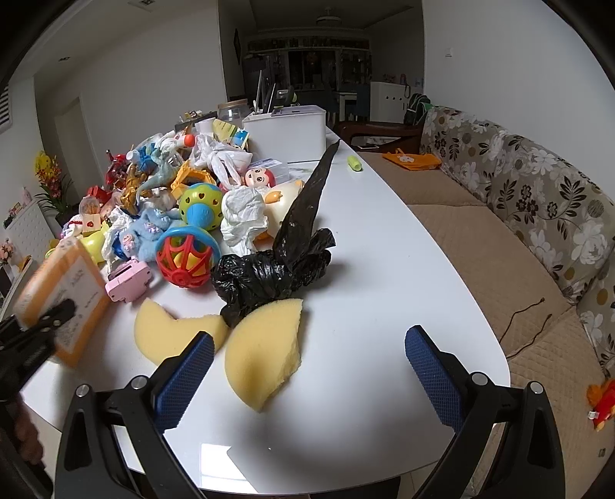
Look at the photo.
- The point at (442,361) and the point at (461,250): which is further from the camera? Answer in a sentence.
- The farther one is the point at (461,250).
- Camera distance of the point at (450,270)? Answer in a sentence.
- That's 217 millimetres.
- Which sits further from the lens, the point at (450,234) or the point at (219,437)? Answer in a sentence.
- That would be the point at (450,234).
- If I'm looking through this camera, how far away is the point at (162,99)? Tell me briefly.
- Looks like 2088 millimetres.
- If you measured straight from the point at (450,234) to the point at (461,250) with a ruler, what would you get? Answer in a sentence.
- I'd say 102 millimetres.
- what is distance of the point at (426,210) to the camera
Answer in a sentence.
- I'd say 985 millimetres.
